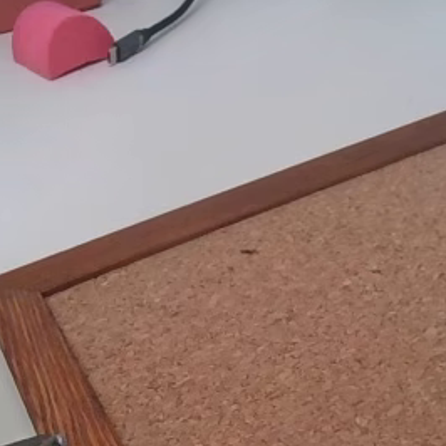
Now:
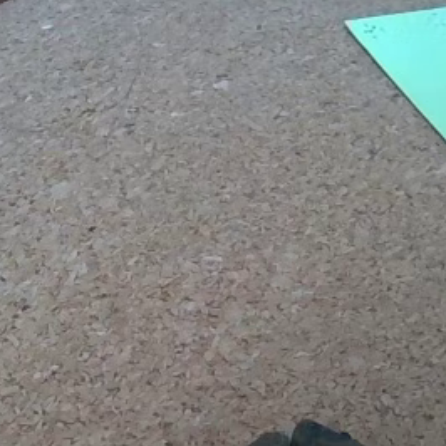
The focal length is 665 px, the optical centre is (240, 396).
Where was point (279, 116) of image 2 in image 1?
out of view
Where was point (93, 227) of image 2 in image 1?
out of view
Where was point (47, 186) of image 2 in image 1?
out of view
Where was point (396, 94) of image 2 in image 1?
out of view
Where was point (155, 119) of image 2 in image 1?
out of view
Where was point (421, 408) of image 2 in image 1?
out of view
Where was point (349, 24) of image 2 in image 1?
out of view
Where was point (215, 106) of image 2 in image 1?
out of view
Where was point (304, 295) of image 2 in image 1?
out of view
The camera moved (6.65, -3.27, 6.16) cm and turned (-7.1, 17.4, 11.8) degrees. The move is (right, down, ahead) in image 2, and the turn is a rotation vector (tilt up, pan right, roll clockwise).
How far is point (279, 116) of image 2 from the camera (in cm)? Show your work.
Same point in image 1: out of view, so can't triangulate
Depth ≈ 15.9 cm
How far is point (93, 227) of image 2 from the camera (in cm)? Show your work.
Same point in image 1: out of view, so can't triangulate
Depth ≈ 13.7 cm
